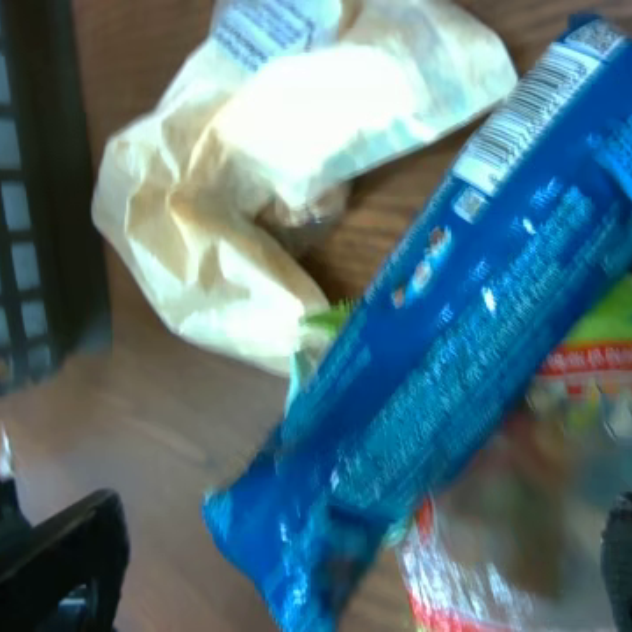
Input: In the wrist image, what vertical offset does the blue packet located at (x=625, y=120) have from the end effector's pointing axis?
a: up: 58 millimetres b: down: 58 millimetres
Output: a
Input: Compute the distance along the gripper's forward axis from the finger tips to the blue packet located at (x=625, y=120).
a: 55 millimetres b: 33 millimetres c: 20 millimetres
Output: a
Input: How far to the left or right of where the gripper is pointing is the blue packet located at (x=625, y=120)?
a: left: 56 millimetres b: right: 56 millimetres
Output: b
